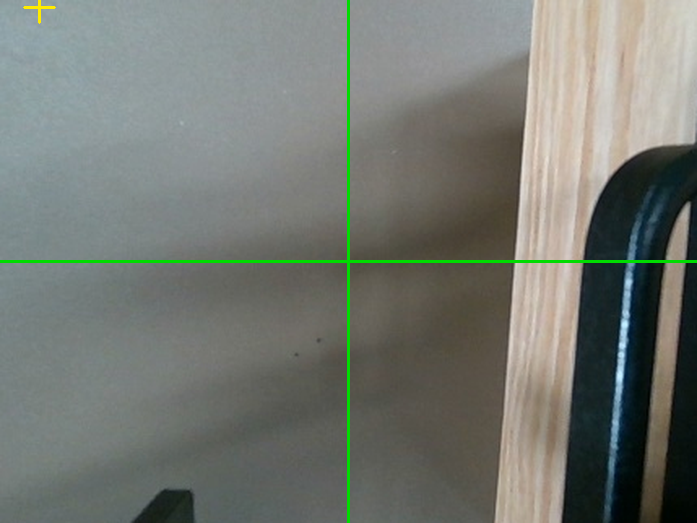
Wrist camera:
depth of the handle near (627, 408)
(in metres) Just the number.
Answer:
0.094
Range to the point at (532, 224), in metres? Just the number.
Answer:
0.176
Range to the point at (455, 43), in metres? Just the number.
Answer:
0.338
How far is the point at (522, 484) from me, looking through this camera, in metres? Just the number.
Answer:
0.176
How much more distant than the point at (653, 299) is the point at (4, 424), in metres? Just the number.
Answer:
0.219
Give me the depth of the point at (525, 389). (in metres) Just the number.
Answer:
0.176
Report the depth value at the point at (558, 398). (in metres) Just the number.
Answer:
0.162
